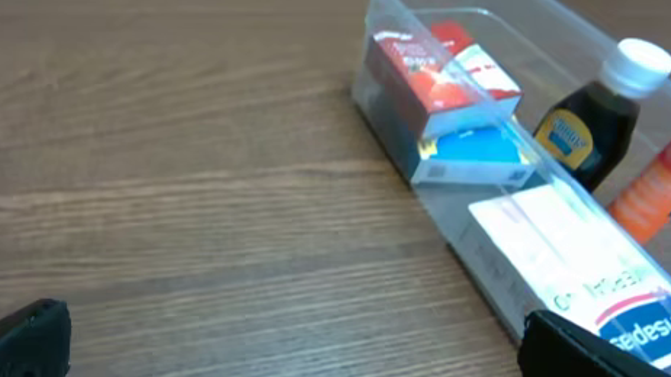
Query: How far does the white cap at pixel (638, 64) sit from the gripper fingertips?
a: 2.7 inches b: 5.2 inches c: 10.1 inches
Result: c
